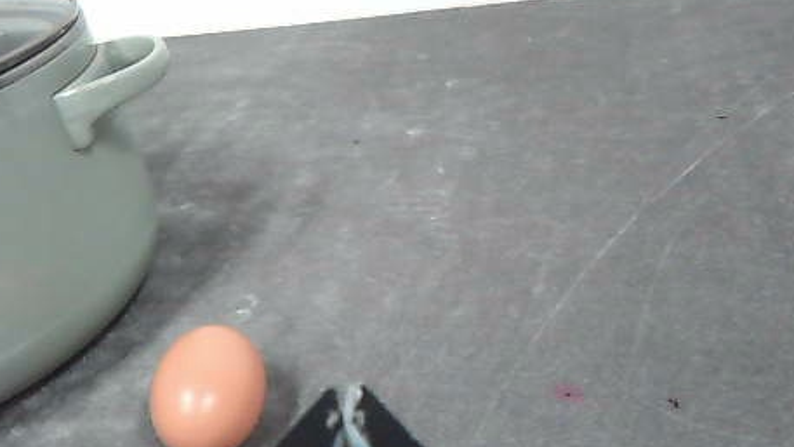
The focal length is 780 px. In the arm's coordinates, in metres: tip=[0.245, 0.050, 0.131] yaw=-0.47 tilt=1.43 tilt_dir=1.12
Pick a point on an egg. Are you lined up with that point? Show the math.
Egg: at (207, 392)
Going straight down, the gripper lands: below the picture
Error right in the picture ~ -0.060 m
Error up in the picture ~ 0.119 m
Picture right, in the arm's axes = (cos(yaw), sin(yaw)) = (cos(-0.47), sin(-0.47)) = (0.892, -0.453)
Picture up, in the arm's axes = (-sin(yaw), cos(yaw)) = (0.453, 0.892)
Move = error right * picture right + error up * picture up = -0.060 * (0.892, -0.453) + 0.119 * (0.453, 0.892) = (0.000, 0.133) m
Goal = tip + move = (0.245, 0.050) + (0.000, 0.133) = (0.245, 0.183) m
Distance to move = sqrt(0.000**2 + 0.133**2) = 0.133 m
Lined up (within 0.02 m)? 0.133 >= 0.02, so no
